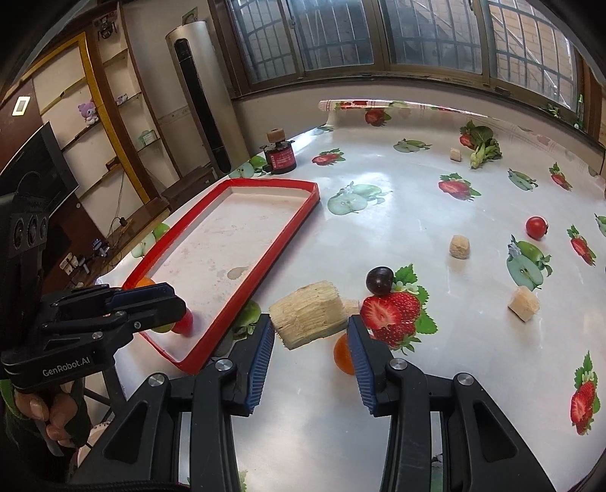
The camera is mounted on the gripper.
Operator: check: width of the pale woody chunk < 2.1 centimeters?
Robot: no
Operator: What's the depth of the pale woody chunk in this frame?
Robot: 11.4 centimeters
